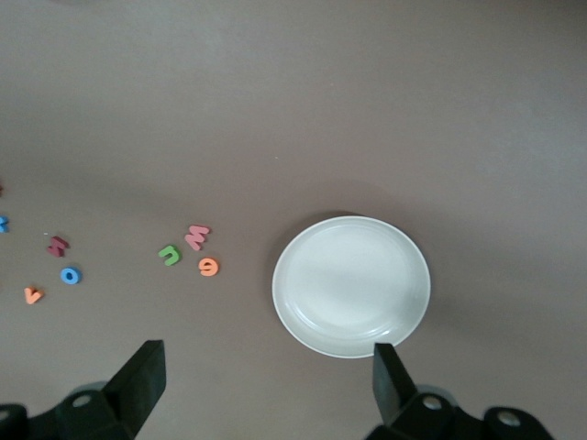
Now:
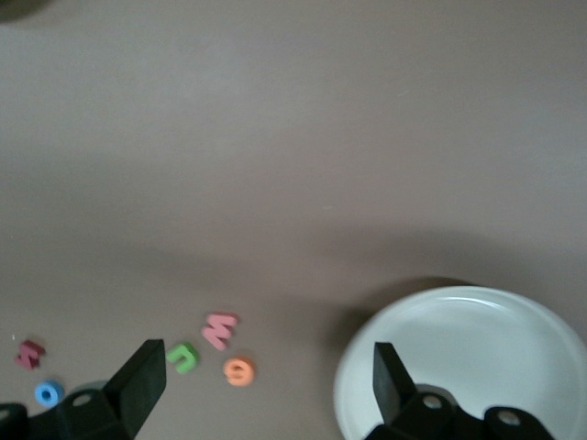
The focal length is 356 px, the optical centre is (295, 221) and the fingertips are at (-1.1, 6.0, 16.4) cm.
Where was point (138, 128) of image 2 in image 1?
[147, 89]
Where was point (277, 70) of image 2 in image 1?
[249, 57]
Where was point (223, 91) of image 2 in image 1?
[210, 68]
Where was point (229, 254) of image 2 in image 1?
[207, 185]
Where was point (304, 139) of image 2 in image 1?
[263, 109]
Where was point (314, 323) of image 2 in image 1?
[261, 236]
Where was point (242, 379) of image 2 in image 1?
[210, 271]
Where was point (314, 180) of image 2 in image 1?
[267, 138]
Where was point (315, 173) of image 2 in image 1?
[268, 133]
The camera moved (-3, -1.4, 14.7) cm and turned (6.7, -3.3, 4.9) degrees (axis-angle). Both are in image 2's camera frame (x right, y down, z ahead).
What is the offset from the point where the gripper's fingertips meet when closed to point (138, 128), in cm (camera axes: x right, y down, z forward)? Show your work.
Same point in image 1: (147, 89)
Lens distortion: small, but the shift is too small to rely on once the turn is undone
Depth by eye ≈ 30.7 cm
Right of the camera = (x - centre x) * depth / focal length = (138 - 295) * 30.7 / 356 = -13.5 cm
Down from the camera = (y - centre y) * depth / focal length = (128 - 221) * 30.7 / 356 = -8.0 cm
From the fingertips = (right, down, depth) - fingertips = (-13.5, -8.0, 30.7) - (-1.1, 6.0, 16.4) = (-12.4, -14.0, 14.3) cm
Would closing now pinch that exact spot? no
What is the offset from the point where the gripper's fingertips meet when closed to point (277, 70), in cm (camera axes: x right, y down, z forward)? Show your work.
Same point in image 1: (249, 57)
Lens distortion: small
With the camera's turn undone = (249, 57) rotated by (-6.7, 3.3, -4.9) degrees = (260, 109)
Disparity in y = 109 - 70 = 39 px
Pixels from centre = 109 - 221 = -112 px
Depth = (focal length * move down - pixels from centre * move ahead) / disparity = (356 * (-1.4) - (-112) * 14.7) / 39 = (-498.4 - (-1646.4)) / 39 = 1148 / 39 = 29.4 cm
Right of the camera = (x - centre x) * depth / focal length = (277 - 295) * 29.4 / 356 = -1.5 cm
Down from the camera = (y - centre y) * depth / focal length = (70 - 221) * 29.4 / 356 = -12.5 cm
From the fingertips = (right, down, depth) - fingertips = (-1.5, -12.5, 29.4) - (-1.1, 6.0, 16.4) = (-0.4, -18.5, 13.0) cm
Would closing now pinch that exact spot? no
